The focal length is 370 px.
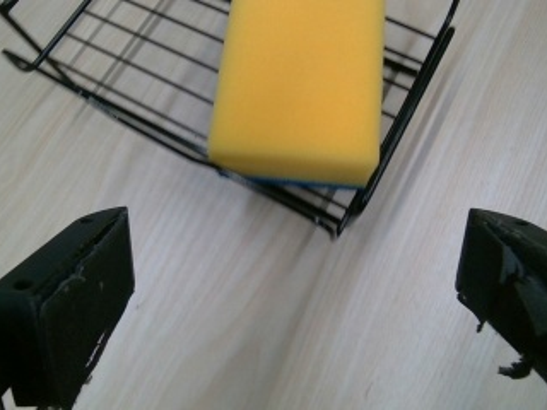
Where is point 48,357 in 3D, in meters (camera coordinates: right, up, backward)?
(-0.037, -0.025, -0.060)

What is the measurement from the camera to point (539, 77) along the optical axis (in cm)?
22.6

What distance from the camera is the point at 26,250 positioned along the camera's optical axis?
21.1cm

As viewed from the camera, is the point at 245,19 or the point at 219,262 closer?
the point at 245,19

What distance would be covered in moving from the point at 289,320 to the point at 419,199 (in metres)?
0.098

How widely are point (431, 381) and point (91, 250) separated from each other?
0.177 m

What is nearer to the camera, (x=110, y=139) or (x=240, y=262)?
(x=240, y=262)

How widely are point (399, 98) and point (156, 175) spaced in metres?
0.154

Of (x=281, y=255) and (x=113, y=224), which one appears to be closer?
(x=113, y=224)

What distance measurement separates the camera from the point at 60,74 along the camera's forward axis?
0.784 feet

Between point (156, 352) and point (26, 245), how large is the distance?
0.333 ft

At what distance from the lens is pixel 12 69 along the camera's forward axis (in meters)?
0.247

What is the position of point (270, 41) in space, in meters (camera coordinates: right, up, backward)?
(-0.001, 0.073, -0.166)

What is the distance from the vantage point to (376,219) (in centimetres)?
20.7

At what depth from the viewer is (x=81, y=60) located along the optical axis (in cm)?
24.6

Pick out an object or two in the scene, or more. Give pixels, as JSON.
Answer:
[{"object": "black wire basket", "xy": [130, 94]}]

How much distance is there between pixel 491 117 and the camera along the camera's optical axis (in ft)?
0.723

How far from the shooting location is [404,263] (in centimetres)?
20.0
